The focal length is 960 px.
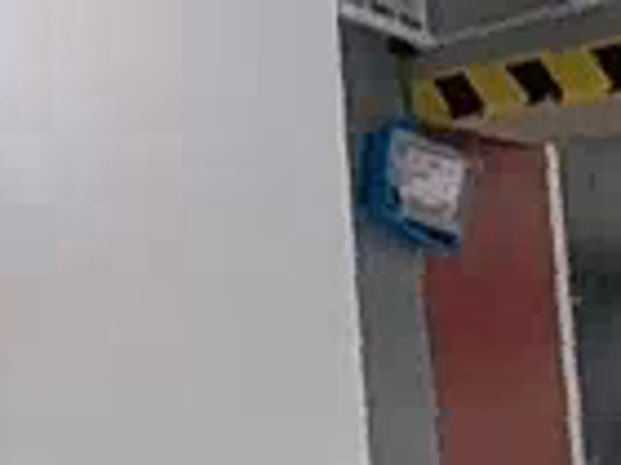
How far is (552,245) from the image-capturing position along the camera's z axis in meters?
2.952

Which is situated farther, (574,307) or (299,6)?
(574,307)

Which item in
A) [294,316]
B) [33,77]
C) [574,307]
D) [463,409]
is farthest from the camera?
[574,307]

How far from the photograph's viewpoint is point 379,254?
2080 millimetres

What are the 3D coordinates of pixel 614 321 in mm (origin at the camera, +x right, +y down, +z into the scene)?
(1110, 324, 3396)

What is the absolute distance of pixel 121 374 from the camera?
0.335 m

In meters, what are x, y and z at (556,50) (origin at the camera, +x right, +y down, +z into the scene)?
(0.520, -0.383, 1.976)

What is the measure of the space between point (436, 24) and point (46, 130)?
6.164 ft

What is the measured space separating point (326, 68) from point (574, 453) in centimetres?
270.8

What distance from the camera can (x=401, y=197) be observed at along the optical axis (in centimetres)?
199.9

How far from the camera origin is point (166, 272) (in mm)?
358

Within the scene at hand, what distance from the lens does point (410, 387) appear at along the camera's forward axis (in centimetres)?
213.2

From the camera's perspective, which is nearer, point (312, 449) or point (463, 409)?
point (312, 449)

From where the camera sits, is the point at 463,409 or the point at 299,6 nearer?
the point at 299,6

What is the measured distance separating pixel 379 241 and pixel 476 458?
677 millimetres

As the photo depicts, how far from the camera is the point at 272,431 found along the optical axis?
39.6 cm

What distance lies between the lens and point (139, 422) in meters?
0.340

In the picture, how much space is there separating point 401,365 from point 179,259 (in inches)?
70.04

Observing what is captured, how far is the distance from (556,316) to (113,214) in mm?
2728

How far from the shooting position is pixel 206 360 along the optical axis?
0.369 metres

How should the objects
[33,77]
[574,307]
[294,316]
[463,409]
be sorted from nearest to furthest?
[33,77] < [294,316] < [463,409] < [574,307]

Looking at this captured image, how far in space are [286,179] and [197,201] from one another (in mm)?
56

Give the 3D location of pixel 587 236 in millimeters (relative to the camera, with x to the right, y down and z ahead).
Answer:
(964, 15, 3243)
